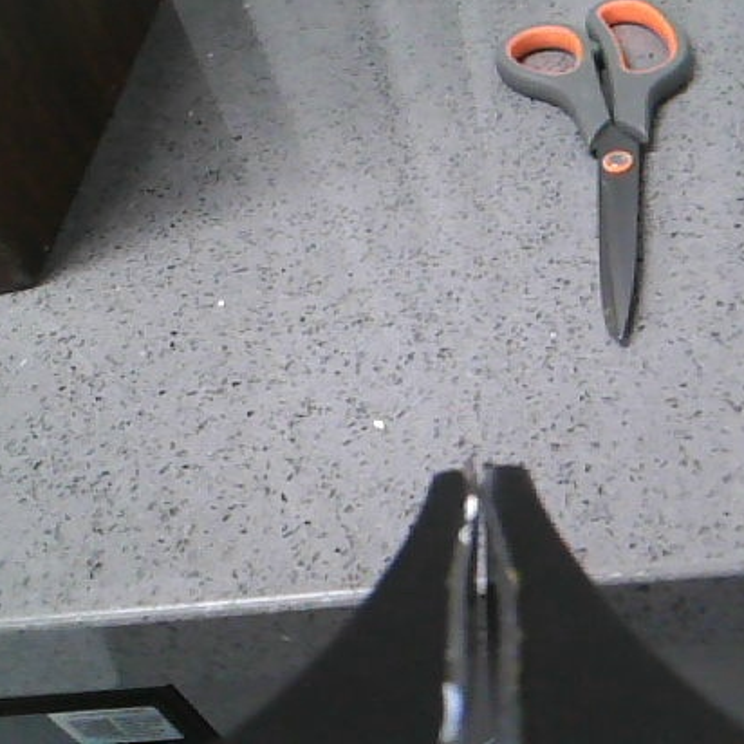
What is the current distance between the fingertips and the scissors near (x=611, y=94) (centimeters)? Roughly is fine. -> Around 27 centimeters
